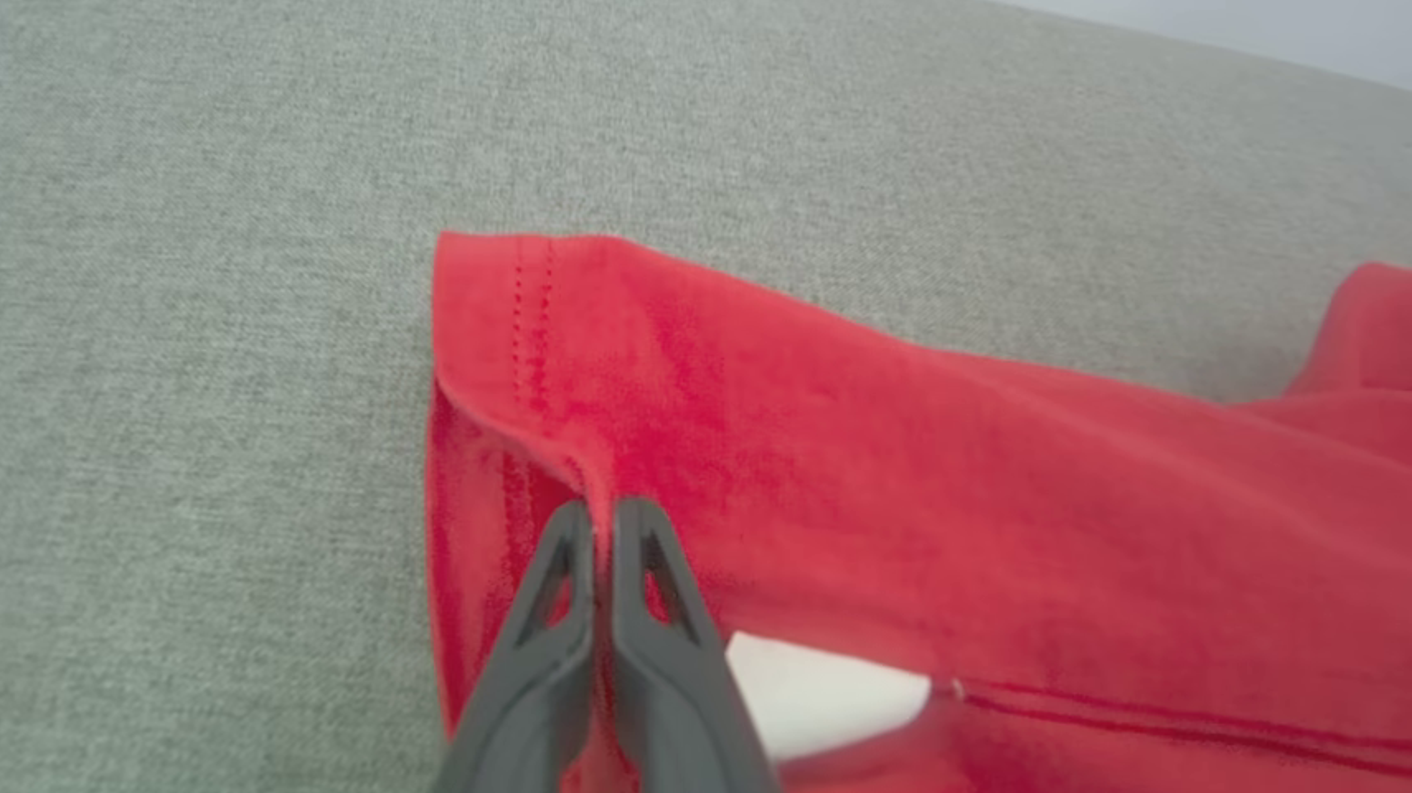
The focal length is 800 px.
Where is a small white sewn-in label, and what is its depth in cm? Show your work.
Pixel: (830, 701)
Edges: (810, 753), (832, 653)
Span in pixels = √((832 − 810)² + (753 − 653)²) = 102 px
Physical span ≈ 1.5 cm
Distance = focal length × physical span / span in pixels = 800 × 1.5 / 102 = 11.8 cm
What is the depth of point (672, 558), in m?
0.092
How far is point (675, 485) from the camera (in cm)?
12.3
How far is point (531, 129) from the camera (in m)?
0.180
